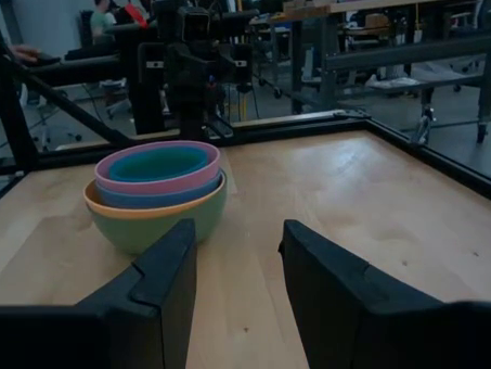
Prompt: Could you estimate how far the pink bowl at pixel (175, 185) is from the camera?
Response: Roughly 36.2 centimeters

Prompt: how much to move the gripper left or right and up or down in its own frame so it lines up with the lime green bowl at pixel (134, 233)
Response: 7.8 centimeters to the left and 12.9 centimeters down

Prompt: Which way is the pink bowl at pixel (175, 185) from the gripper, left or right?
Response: Left

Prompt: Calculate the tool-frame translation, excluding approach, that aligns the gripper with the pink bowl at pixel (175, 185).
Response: 3.7 centimeters to the left and 8.1 centimeters down

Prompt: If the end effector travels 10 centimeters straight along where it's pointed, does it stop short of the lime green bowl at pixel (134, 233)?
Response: Yes

